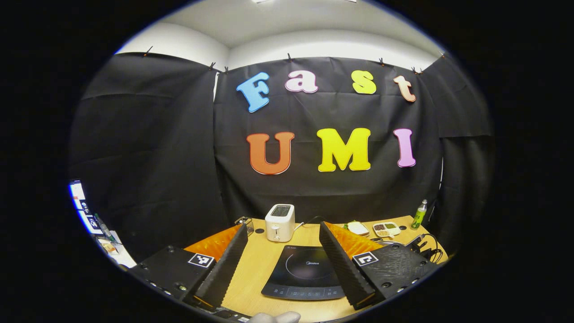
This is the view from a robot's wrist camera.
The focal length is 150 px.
The z-distance from the camera to the spot at (334,243) is 10cm.
The distance between the camera and the spot at (205,129) comes out to 88cm.
By my estimate, the spot at (254,263) is 46cm from the camera.
Going straight from the spot at (205,129) to the spot at (334,243) covers 105cm.
Of the spot at (371,125) and the spot at (223,204), the more remote from the camera is the spot at (223,204).
The image puts the spot at (250,145) at a depth of 96cm.
The depth at the spot at (379,94) is 77cm.
